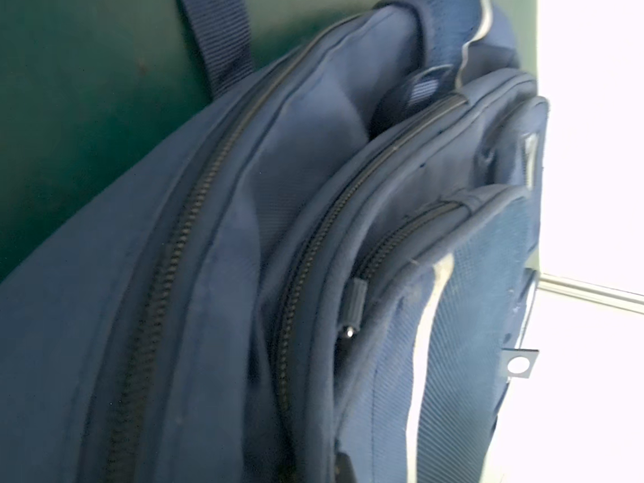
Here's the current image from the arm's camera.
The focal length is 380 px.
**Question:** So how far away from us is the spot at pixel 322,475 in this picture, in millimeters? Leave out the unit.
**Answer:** 78

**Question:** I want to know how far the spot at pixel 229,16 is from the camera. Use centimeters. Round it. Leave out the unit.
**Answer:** 14

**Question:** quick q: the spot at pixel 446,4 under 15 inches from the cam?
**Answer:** yes

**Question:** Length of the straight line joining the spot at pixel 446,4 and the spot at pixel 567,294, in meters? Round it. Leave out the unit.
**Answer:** 0.86

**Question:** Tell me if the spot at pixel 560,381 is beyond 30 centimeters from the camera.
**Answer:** yes

